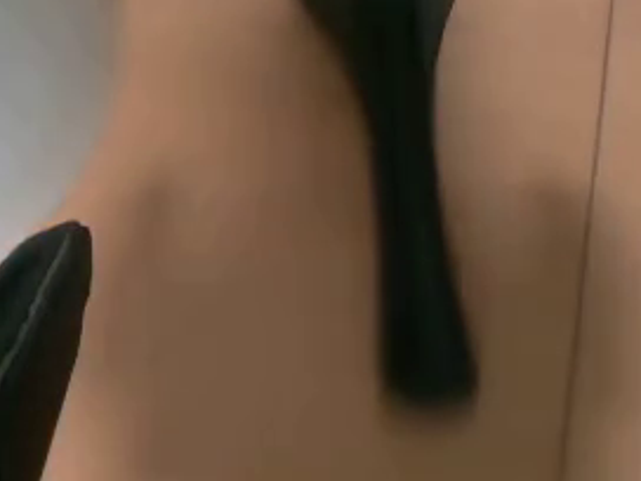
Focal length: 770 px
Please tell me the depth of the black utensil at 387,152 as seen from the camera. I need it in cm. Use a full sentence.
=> Seen from the camera, the black utensil at 387,152 lies at a depth of 22 cm.
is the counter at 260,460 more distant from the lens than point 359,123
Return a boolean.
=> False
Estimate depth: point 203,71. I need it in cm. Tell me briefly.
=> The distance between the lens and point 203,71 is 25 cm.
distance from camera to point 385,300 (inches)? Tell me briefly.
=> The camera sees point 385,300 at a depth of 8 in.
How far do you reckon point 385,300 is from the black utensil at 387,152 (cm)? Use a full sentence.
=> The vector from point 385,300 to the black utensil at 387,152 has a length of 4 cm.
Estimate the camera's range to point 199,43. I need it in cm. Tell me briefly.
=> In camera coordinates, point 199,43 has a depth of 25 cm.
